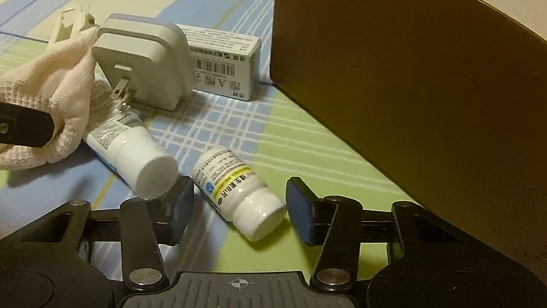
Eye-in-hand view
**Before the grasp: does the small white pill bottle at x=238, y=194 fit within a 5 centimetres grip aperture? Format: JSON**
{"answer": true}

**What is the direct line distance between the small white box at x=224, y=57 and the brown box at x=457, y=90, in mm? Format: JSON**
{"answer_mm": 144}

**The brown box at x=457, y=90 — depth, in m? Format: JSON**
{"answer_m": 0.119}

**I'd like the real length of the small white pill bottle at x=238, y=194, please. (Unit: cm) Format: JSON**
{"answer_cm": 5.1}

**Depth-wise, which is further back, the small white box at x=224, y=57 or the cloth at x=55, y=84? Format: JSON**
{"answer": "small white box"}

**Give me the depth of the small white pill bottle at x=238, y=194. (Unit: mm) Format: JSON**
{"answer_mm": 144}

